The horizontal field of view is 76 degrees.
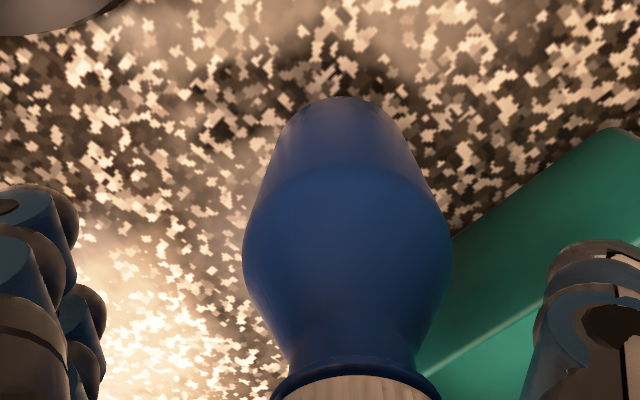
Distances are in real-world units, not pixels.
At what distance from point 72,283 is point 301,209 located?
57 millimetres

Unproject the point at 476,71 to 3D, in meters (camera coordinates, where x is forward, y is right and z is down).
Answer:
(0.160, 0.060, -0.050)

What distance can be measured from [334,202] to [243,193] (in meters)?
0.103

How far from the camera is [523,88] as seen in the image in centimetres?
16.2

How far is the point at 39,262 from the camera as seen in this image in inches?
3.11

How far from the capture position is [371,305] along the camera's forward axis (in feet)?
0.252

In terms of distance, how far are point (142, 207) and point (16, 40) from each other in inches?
3.15

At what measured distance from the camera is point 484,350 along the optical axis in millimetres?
222

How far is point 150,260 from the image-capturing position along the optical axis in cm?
20.4

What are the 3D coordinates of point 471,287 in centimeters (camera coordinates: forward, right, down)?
(16.0, 5.9, 3.4)

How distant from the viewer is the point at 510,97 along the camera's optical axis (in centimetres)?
16.4

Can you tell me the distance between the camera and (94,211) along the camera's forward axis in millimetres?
192

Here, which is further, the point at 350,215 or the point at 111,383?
the point at 111,383

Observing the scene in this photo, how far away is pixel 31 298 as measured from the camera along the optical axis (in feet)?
0.228

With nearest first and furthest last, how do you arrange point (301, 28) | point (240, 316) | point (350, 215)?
point (350, 215)
point (301, 28)
point (240, 316)

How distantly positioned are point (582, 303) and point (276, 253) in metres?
0.061

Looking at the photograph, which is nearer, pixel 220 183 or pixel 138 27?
pixel 138 27

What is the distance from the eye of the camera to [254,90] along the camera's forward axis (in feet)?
0.542

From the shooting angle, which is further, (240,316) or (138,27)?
(240,316)

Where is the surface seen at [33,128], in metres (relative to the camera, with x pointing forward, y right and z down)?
(0.174, -0.121, -0.030)

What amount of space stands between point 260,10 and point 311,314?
11.9 centimetres

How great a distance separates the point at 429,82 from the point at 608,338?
0.116 metres

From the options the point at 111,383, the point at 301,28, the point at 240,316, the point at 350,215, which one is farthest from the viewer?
the point at 111,383
